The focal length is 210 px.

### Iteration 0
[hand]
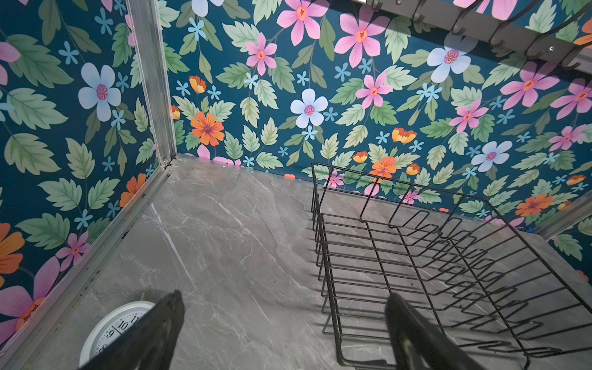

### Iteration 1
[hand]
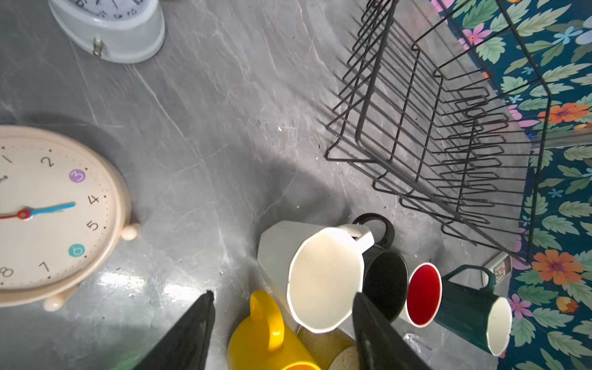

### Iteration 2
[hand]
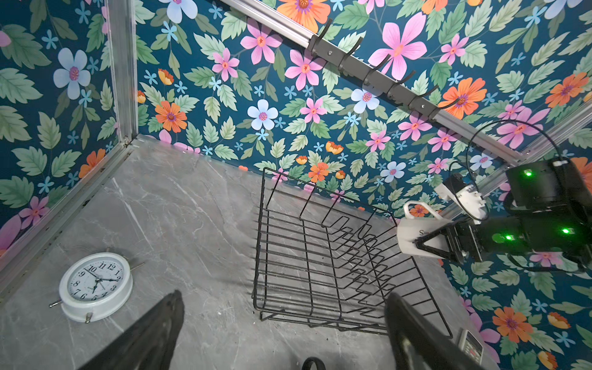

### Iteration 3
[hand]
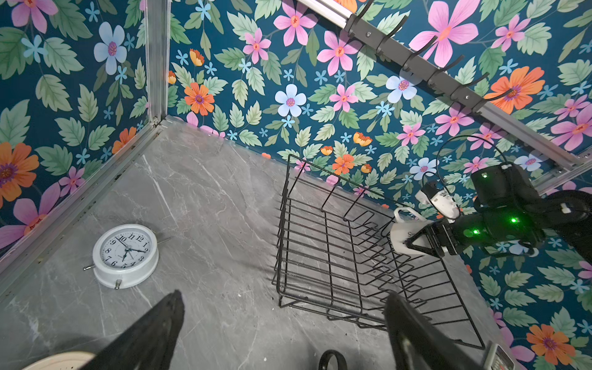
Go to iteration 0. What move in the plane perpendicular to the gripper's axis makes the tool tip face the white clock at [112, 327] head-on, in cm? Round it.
Left by 20 cm and down by 16 cm.
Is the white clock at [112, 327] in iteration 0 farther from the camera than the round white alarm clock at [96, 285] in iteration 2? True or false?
False.
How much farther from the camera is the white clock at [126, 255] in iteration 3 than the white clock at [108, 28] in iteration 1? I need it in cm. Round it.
15 cm.
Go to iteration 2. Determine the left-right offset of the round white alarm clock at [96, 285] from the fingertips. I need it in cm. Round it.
Left by 28 cm.
